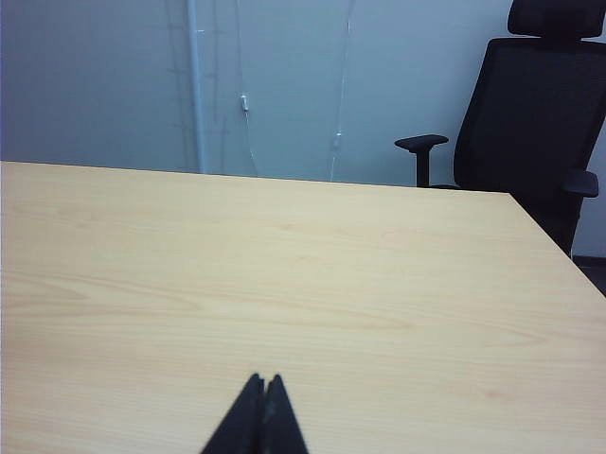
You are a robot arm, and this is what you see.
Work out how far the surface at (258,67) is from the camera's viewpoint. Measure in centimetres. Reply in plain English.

Roughly 187.3 centimetres from the viewpoint.

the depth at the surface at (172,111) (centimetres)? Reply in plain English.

Approximately 199.0 centimetres.

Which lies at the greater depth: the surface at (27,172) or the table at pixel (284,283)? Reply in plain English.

I think the surface at (27,172).

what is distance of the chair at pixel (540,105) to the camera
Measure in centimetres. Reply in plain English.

It's roughly 152.3 centimetres from the lens.

